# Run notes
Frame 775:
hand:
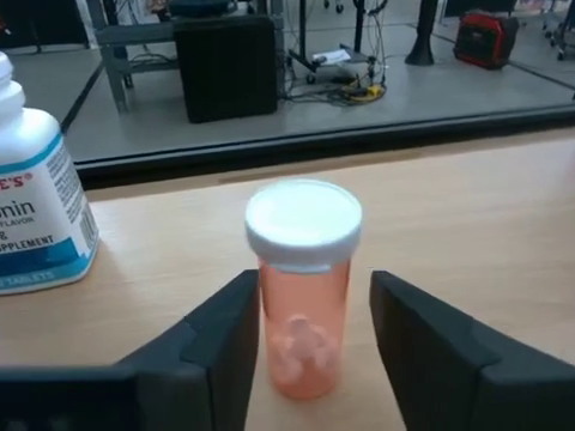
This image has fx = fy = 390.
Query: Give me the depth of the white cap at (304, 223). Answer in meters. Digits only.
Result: 0.08
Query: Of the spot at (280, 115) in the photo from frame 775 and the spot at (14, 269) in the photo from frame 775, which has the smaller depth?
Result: spot at (14, 269) in the photo from frame 775
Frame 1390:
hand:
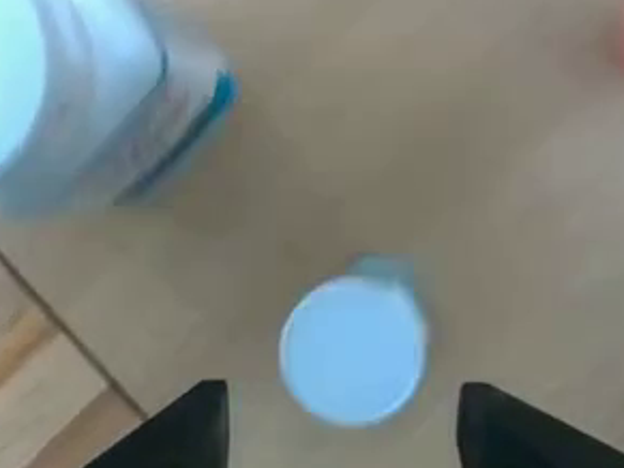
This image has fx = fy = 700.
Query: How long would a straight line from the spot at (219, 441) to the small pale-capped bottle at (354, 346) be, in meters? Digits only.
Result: 0.04
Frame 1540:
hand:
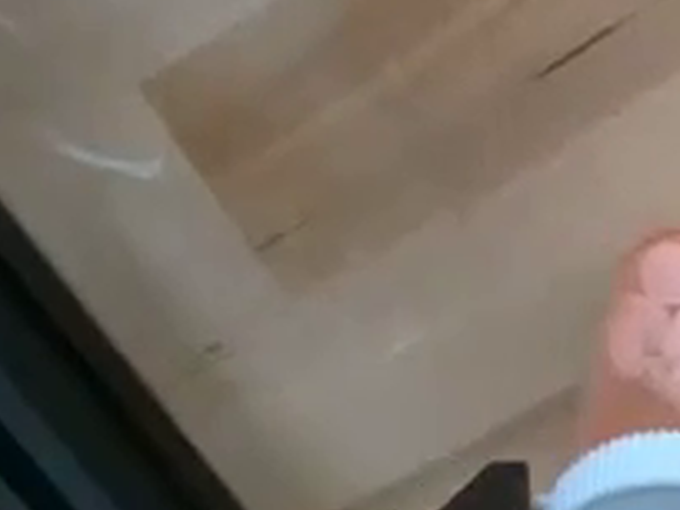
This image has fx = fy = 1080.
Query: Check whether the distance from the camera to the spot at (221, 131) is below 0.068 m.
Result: no
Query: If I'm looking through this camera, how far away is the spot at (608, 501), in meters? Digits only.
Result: 0.09
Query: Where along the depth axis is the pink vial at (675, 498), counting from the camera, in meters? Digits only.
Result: 0.09
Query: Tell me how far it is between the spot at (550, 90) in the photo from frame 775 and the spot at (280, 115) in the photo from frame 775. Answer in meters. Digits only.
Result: 2.00
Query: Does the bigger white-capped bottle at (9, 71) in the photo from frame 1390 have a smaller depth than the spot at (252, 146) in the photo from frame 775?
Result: yes
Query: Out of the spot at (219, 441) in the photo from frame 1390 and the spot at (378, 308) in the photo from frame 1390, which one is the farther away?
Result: spot at (378, 308) in the photo from frame 1390
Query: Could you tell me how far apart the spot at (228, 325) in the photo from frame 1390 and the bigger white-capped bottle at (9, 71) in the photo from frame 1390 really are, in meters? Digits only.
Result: 0.11
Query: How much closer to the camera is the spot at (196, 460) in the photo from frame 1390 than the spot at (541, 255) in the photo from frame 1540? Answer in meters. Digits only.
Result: 0.08
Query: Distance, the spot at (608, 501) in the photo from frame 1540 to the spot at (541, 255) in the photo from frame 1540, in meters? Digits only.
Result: 0.07
